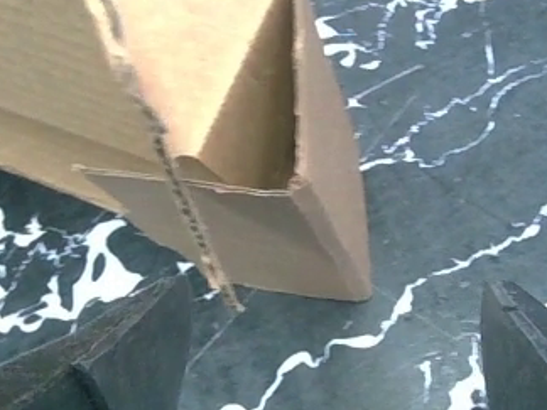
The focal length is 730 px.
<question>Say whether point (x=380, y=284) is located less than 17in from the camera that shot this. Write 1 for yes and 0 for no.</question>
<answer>1</answer>
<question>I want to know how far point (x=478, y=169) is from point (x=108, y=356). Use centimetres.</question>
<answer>15.4cm</answer>
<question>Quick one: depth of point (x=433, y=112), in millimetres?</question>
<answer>240mm</answer>
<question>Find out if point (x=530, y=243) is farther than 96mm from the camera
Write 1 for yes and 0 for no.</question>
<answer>1</answer>
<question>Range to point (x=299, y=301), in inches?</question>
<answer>8.8in</answer>
